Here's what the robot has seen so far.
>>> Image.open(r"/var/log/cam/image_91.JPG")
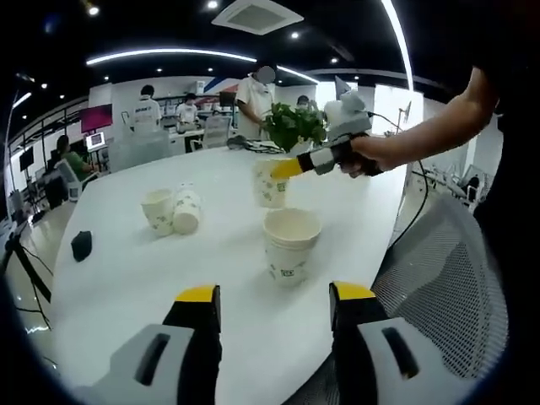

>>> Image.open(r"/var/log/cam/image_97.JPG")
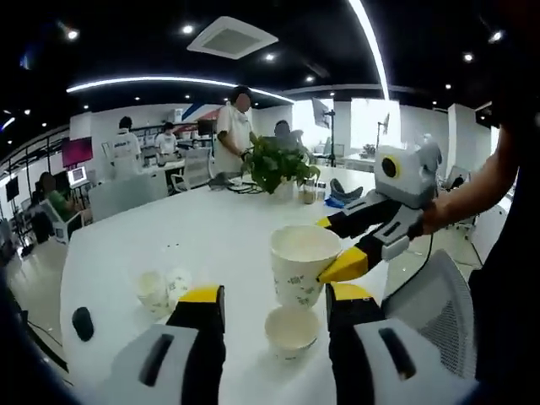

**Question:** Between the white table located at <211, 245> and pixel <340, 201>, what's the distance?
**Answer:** about 24 in

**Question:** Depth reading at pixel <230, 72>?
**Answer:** about 134 in

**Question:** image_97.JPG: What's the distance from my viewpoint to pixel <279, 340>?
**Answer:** about 7 in

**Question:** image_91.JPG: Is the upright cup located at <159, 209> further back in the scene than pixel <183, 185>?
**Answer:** no

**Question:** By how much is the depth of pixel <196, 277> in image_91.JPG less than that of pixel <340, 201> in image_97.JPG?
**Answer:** 23 in

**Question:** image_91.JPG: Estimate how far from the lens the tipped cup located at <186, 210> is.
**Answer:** about 13 in

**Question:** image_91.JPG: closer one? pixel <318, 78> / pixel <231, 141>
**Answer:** pixel <231, 141>

